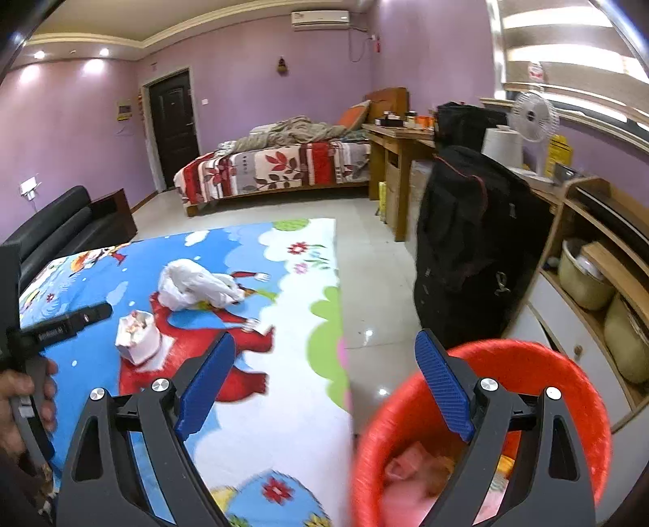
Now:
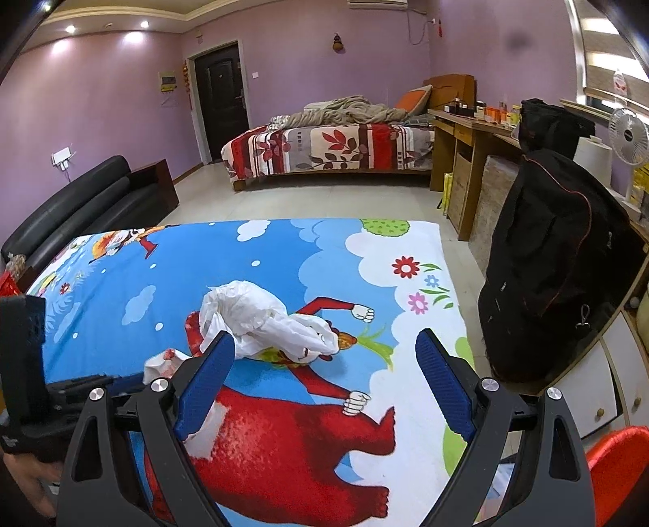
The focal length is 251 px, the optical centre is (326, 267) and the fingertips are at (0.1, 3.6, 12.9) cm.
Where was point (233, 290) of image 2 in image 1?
[178, 263]
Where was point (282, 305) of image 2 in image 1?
[208, 272]
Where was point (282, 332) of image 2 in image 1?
[206, 283]
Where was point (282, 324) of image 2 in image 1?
[207, 279]
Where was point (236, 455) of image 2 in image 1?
[177, 363]
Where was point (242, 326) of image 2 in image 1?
[183, 283]
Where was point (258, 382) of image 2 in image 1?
[194, 321]
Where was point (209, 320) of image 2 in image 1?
[163, 283]
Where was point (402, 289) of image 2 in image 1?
[291, 261]
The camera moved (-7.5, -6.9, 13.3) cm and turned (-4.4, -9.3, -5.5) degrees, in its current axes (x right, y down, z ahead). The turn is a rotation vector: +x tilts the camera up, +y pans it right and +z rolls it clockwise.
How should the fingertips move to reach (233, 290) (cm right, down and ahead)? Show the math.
In image 1: (178, 263)
Lens distortion: too large to triangulate
Depth ≈ 20.7 cm
Right of the camera ≈ -8.1 cm
Down from the camera ≈ 1.9 cm
From the fingertips = (right, down, depth) − fingertips = (-8.1, 1.9, 20.7) − (0.1, 3.6, 12.9) = (-8.2, -1.7, 7.8) cm
Would the fingertips close on that exact spot? no
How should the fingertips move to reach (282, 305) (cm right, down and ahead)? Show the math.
In image 1: (208, 272)
Lens distortion: small
With the camera's turn undone = (208, 272) rotated by (4.4, 9.3, 5.5) degrees = (255, 244)
Shift in y = 244 − 305 = -61 px
Pixels from centre = 244 − 267 = -23 px
Depth = (focal length × move down − pixels from centre × move ahead) ÷ shift = (251 × (-6.9) − (-23) × 13.3) ÷ (-61) = (-1731.9 − (-305.9)) ÷ (-61) = -1426 ÷ (-61) = 23.4 cm
Right of the camera = (x − centre x) × depth ÷ focal length = (282 − 326) × 23.4 ÷ 251 = -4.1 cm
Down from the camera = (y − centre y) × depth ÷ focal length = (305 − 267) × 23.4 ÷ 251 = 3.5 cm
From the fingertips = (right, down, depth) − fingertips = (-4.1, 3.5, 23.4) − (0.1, 3.6, 12.9) = (-4.2, -0.1, 10.5) cm
Would the fingertips close on that exact spot? no
